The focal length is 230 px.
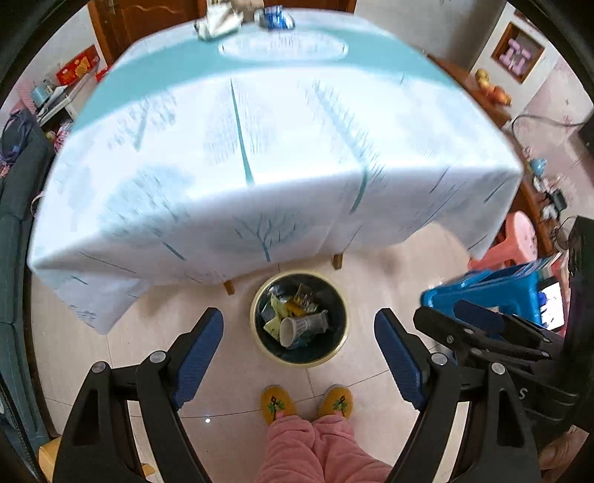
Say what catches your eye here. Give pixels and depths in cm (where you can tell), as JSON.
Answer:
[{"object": "paper cup", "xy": [303, 327], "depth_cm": 63.3}, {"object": "blue packet", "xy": [276, 18]}, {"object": "trash bin", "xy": [259, 293], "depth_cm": 53.7}, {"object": "crumpled wrapper", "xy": [219, 22]}, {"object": "worktop", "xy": [259, 148], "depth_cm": 15.9}]

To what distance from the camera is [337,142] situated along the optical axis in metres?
0.166

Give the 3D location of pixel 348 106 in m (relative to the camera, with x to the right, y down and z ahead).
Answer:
(0.051, -0.141, 0.186)

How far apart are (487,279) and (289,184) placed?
3.044 feet

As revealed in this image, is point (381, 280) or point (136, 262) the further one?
point (381, 280)

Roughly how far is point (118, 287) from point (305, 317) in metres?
0.518

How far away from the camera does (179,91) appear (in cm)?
18.7

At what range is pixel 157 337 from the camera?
69.0 centimetres

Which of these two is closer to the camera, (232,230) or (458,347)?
(458,347)

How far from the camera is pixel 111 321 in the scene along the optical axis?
10.44 inches

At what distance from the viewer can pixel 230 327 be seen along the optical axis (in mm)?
733

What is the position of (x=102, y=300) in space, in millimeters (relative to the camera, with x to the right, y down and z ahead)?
(-267, 67, 226)

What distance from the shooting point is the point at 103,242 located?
0.452ft

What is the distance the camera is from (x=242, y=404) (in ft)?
2.124

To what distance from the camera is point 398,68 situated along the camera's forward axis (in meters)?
0.240

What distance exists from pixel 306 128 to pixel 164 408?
19.8 cm

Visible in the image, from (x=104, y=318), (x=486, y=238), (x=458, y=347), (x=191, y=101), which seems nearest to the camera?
(x=458, y=347)

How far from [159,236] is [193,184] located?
0.164ft
